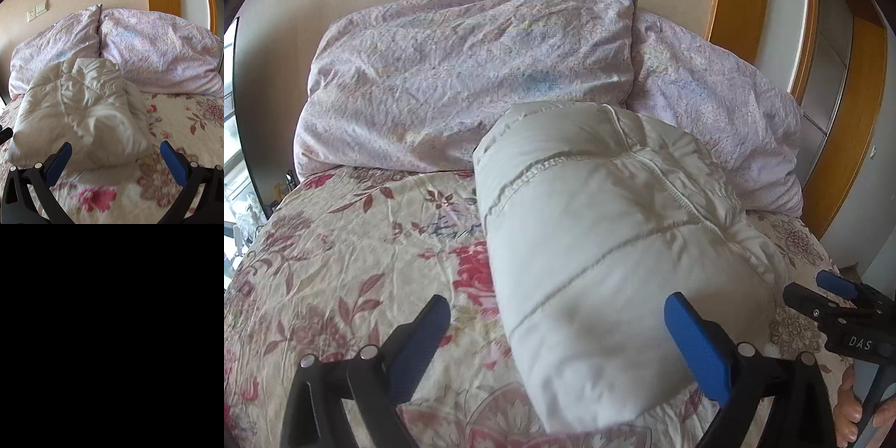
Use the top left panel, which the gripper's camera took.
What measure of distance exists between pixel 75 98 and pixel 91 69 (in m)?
0.082

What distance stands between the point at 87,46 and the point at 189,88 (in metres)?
0.393

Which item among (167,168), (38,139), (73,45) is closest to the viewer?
(38,139)

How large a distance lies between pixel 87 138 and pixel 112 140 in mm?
29

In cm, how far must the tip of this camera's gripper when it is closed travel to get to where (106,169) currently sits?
7.1

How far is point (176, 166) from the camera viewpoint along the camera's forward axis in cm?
6.8

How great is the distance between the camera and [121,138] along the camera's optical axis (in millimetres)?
125

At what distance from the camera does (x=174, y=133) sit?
21.5 cm

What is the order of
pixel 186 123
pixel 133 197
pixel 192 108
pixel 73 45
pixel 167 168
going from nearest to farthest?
pixel 133 197 → pixel 167 168 → pixel 186 123 → pixel 192 108 → pixel 73 45

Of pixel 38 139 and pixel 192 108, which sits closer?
pixel 38 139

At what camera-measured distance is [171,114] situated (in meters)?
0.258

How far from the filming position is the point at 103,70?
202 mm

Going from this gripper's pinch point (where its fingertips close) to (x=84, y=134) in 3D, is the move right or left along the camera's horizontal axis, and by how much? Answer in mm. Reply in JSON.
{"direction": "left", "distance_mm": 39}

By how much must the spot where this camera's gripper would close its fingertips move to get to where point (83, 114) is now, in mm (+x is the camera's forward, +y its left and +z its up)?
(15, 46, 33)

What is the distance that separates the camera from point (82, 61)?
9.03 inches

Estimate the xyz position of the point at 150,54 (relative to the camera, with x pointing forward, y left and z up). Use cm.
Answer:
(29.0, -12.1, 18.6)

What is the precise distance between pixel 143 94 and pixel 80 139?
270 millimetres

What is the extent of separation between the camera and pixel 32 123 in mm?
122

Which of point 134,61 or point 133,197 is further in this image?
point 134,61

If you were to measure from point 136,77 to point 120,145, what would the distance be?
0.273 meters

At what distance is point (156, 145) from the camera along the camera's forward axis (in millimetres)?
201

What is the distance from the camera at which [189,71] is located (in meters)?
0.275

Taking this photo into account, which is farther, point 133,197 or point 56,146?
point 133,197

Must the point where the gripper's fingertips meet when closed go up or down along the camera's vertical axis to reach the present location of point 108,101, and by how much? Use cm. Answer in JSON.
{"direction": "up", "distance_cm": 5.2}

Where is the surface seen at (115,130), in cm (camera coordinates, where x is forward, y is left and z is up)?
(12.8, -0.4, -2.3)

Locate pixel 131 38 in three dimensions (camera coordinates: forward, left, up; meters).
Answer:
(0.285, -0.061, 0.242)

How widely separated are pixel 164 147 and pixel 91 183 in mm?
128
